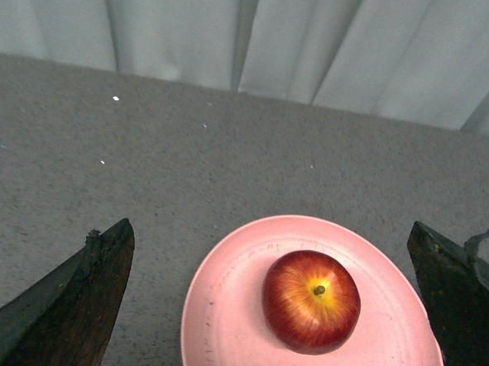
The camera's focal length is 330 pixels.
The sideways correction needed to align the end effector with the apple is 46 millimeters right.
Along the tool axis, the apple sits beyond the tool tip by 92 millimeters.
